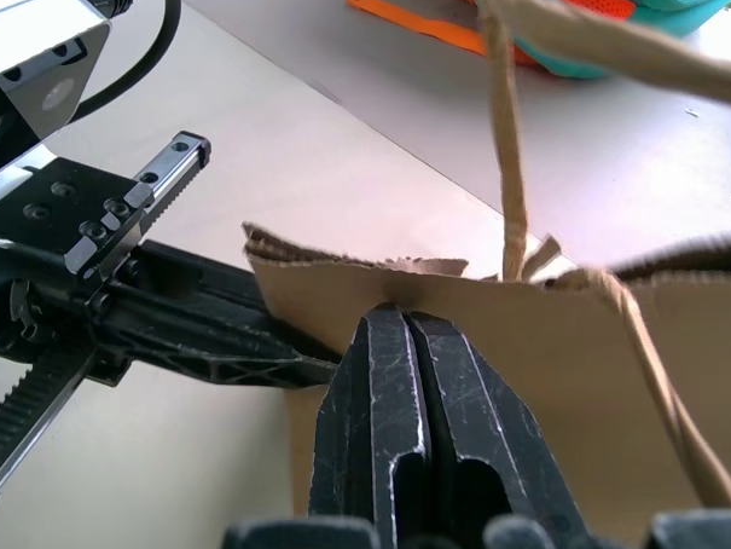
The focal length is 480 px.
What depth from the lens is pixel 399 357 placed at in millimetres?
72

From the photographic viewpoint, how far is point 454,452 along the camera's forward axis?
0.193ft

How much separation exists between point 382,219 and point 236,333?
150mm

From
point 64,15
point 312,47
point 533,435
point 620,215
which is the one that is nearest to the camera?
point 533,435

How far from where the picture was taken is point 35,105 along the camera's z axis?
122mm

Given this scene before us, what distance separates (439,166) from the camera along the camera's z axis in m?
0.292

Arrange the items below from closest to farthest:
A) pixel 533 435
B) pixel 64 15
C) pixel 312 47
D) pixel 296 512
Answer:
1. pixel 533 435
2. pixel 64 15
3. pixel 296 512
4. pixel 312 47

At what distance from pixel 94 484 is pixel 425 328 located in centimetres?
18.2

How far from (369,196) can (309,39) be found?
197mm

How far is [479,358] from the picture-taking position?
73 millimetres

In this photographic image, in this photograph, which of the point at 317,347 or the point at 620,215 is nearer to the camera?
the point at 317,347

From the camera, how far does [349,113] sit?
0.332m

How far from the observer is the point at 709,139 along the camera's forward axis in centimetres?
28.9

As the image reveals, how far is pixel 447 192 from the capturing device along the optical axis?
0.911 feet

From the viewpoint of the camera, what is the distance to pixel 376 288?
10.2 cm

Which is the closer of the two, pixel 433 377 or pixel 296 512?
pixel 433 377

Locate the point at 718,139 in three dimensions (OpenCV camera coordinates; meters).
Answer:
(0.217, -0.083, 0.289)

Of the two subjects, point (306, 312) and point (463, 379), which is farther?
point (306, 312)

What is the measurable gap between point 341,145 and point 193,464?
0.206 m

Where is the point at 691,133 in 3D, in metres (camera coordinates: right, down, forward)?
(0.204, -0.088, 0.293)

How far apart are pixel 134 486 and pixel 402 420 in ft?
0.583

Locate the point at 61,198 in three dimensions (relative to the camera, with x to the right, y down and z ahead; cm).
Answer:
(-8.4, -2.1, 13.0)

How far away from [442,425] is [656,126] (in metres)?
0.315
